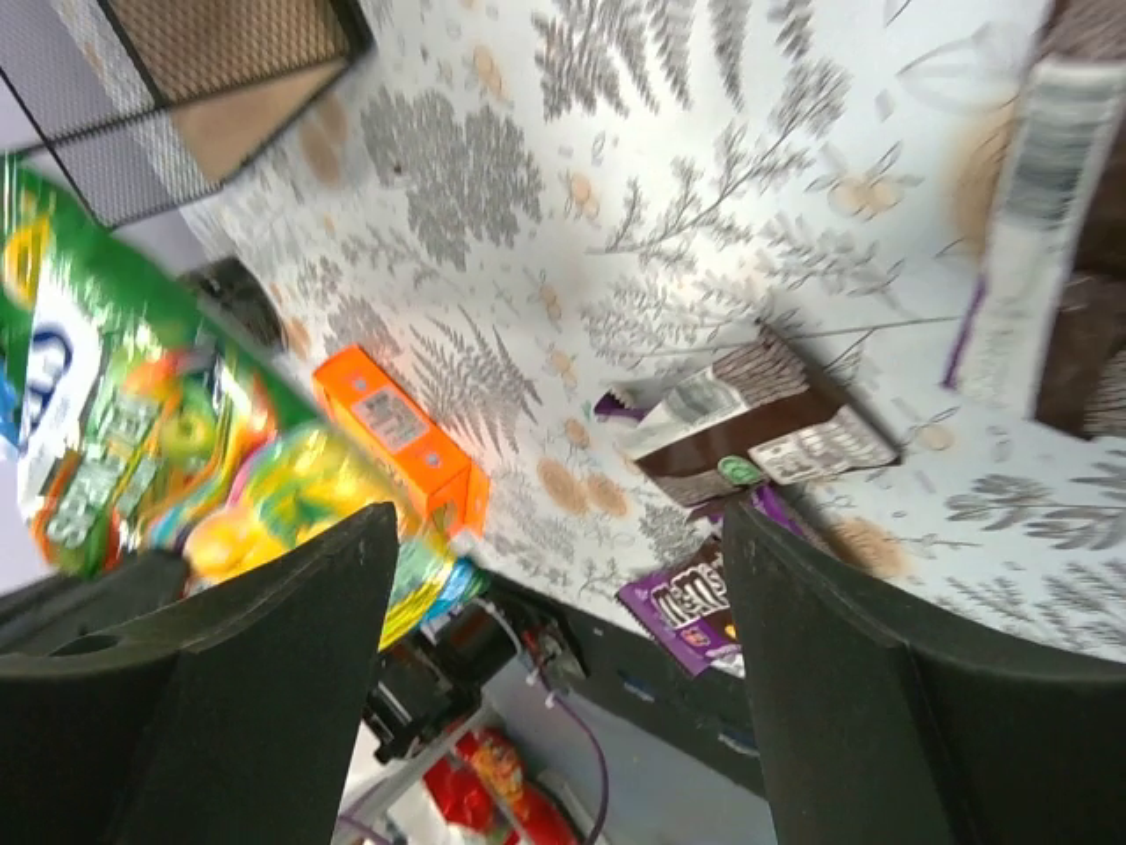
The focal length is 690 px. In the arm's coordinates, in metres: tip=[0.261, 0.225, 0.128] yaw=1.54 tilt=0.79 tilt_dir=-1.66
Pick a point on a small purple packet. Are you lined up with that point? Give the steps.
Small purple packet: at (678, 602)
Where the gripper would land, going straight down: (840, 291)
Error right in the image ≈ -0.017 m
Error up in the image ≈ -0.182 m
Image right, in the arm's axes = (cos(yaw), sin(yaw)) = (cos(1.54), sin(1.54)) = (0.031, 1.000)
Image up, in the arm's axes = (-sin(yaw), cos(yaw)) = (-1.000, 0.031)
Move = error right × image right + error up × image up = -0.017 × (0.031, 1.000) + (-0.182) × (-1.000, 0.031) = (0.181, -0.023) m
New position = tip + move = (0.261, 0.225) + (0.181, -0.023) = (0.442, 0.202) m
Length of the move = √(0.181² + (-0.023)²) = 0.182 m
Lined up (within 0.02 m)? 0.182 ≥ 0.02, so no
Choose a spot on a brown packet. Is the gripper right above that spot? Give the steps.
Brown packet: at (760, 414)
Where the gripper would land, going straight down: (840, 291)
Error right in the image ≈ -0.006 m
Error up in the image ≈ -0.044 m
Image right, in the arm's axes = (cos(yaw), sin(yaw)) = (cos(1.54), sin(1.54)) = (0.031, 1.000)
Image up, in the arm's axes = (-sin(yaw), cos(yaw)) = (-1.000, 0.031)
Move = error right × image right + error up × image up = -0.006 × (0.031, 1.000) + (-0.044) × (-1.000, 0.031) = (0.044, -0.007) m
New position = tip + move = (0.261, 0.225) + (0.044, -0.007) = (0.305, 0.218) m
Length of the move = √(0.044² + (-0.007)²) = 0.045 m
Lined up (within 0.02 m)? 0.045 ≥ 0.02, so no
